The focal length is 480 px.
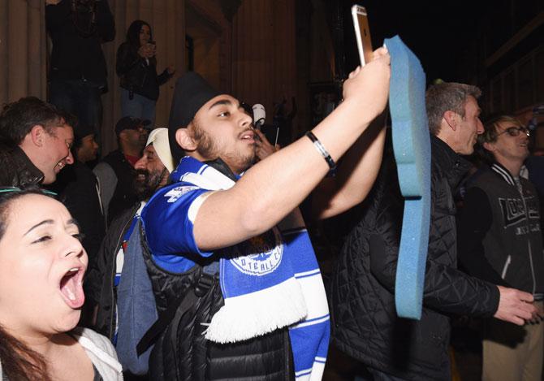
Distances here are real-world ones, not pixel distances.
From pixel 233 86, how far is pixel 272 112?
2.21 meters

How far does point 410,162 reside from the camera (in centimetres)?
123

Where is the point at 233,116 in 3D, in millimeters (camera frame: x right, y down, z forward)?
(-170, -325, 2102)

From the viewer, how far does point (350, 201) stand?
2.21 meters

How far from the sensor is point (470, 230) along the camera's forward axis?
3184 mm

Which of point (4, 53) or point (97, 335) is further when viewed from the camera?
point (4, 53)

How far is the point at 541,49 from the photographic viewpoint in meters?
14.4

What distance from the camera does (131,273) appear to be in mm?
2320

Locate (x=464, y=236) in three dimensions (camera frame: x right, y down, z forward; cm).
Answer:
(129, 31, 320)

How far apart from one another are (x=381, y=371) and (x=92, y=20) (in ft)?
14.7

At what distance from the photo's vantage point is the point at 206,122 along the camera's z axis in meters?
2.10

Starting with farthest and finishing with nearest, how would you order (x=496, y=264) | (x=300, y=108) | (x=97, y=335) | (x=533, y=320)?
1. (x=300, y=108)
2. (x=496, y=264)
3. (x=533, y=320)
4. (x=97, y=335)

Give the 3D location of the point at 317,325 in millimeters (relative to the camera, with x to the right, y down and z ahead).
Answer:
(198, 582, 2064)

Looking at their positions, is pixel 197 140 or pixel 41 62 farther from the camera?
pixel 41 62

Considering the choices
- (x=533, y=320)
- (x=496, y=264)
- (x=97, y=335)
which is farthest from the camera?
(x=496, y=264)

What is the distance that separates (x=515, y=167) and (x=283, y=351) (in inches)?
105

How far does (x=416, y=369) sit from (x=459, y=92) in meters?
1.78

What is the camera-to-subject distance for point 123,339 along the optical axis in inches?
88.8

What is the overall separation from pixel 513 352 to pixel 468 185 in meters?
1.26

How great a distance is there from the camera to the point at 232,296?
1731 millimetres

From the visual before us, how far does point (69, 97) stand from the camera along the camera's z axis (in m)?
5.01

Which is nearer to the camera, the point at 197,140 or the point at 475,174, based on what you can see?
the point at 197,140

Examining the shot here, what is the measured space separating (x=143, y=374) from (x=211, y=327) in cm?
71
